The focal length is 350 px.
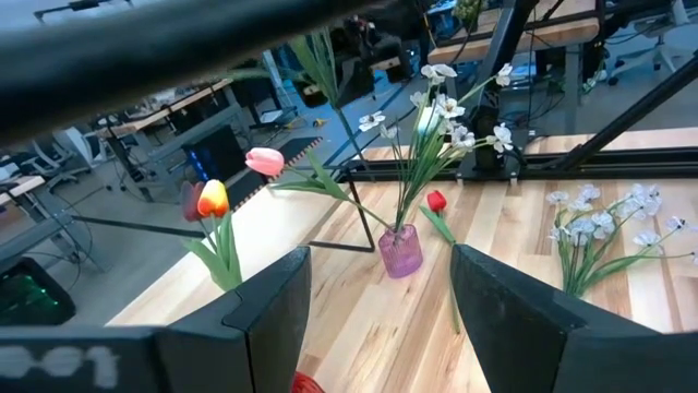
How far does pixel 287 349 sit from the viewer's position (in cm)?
8.0

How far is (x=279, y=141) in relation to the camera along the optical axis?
153.04 inches

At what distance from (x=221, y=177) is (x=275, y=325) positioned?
355.8 centimetres

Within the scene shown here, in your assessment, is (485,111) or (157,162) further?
(157,162)

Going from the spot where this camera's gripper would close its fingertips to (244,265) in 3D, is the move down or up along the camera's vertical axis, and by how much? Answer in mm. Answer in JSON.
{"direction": "down", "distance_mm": 71}

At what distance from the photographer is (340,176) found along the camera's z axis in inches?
36.50

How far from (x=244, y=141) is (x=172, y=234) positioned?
4.654 ft

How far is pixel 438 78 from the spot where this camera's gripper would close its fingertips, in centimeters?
41.4

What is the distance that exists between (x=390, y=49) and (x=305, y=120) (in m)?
3.899

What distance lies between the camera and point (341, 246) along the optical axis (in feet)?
2.313

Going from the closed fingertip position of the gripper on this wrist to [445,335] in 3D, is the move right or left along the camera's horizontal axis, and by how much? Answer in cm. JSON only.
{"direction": "right", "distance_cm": 11.6}

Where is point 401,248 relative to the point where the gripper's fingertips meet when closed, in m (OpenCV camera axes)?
(0.070, 0.058, 0.454)

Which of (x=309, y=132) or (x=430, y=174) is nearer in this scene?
(x=430, y=174)

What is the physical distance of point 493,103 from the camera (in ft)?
2.118

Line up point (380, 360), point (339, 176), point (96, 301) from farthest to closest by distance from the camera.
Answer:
1. point (96, 301)
2. point (339, 176)
3. point (380, 360)

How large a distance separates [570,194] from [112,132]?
11.840 ft

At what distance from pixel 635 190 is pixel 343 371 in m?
0.549

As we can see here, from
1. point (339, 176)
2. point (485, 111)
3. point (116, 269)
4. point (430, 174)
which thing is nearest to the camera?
point (430, 174)

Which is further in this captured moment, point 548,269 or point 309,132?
point 309,132

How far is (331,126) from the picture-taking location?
3825 mm

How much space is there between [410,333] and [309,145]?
122.71 inches

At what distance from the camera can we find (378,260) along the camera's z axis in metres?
0.638

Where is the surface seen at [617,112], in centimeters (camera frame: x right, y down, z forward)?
(180.7, -58.7, 236.7)

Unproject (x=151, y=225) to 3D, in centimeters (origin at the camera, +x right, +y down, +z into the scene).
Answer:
(-177.1, 22.7, 310.5)

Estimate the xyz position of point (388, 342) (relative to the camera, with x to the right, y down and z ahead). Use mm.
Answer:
(52, 197, 488)

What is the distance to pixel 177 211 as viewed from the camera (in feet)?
10.459

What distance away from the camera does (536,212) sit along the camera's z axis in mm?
621
